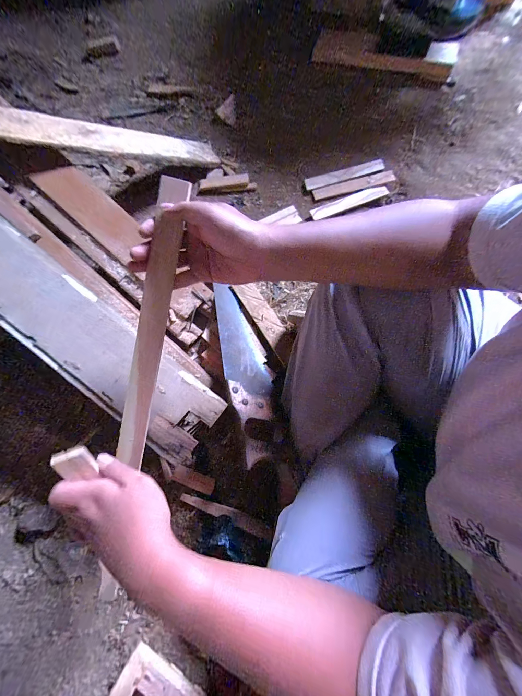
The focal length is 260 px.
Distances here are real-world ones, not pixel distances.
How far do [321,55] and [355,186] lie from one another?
0.31m

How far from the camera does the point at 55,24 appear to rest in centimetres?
73.1

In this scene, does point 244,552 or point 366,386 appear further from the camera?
point 244,552

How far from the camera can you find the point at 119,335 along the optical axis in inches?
18.29

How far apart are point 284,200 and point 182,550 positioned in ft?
2.54

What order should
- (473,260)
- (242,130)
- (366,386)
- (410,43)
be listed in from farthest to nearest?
1. (410,43)
2. (242,130)
3. (366,386)
4. (473,260)

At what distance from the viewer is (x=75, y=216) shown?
0.58 meters

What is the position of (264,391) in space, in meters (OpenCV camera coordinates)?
(0.007, 0.087, 0.528)

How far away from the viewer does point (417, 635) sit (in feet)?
0.73

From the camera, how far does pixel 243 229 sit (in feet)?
0.95

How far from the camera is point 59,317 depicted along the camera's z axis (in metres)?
0.45

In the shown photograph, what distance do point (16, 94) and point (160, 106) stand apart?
482 mm

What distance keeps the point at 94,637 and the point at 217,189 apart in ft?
3.47

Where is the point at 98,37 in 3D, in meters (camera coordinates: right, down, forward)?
(-0.469, -0.896, 0.754)

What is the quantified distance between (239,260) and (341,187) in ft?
1.87

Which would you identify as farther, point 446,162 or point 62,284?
point 446,162

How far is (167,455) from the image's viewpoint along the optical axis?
1.480 feet

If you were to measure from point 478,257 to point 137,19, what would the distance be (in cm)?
103.6

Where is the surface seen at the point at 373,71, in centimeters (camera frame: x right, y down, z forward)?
(31.5, -77.2, 73.1)

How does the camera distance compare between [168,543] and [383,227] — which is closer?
[168,543]

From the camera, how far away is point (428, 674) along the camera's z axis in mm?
201

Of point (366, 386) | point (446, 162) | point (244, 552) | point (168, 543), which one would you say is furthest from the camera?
point (446, 162)

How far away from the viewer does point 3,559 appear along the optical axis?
536 mm
